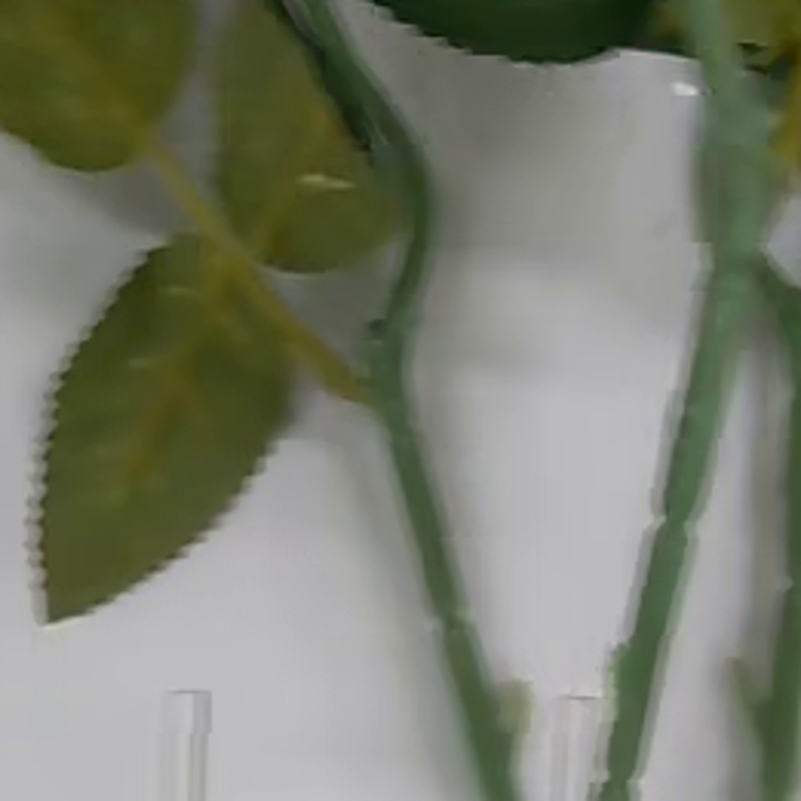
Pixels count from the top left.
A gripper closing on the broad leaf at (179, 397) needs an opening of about 29 mm.
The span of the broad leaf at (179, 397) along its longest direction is 50 mm.
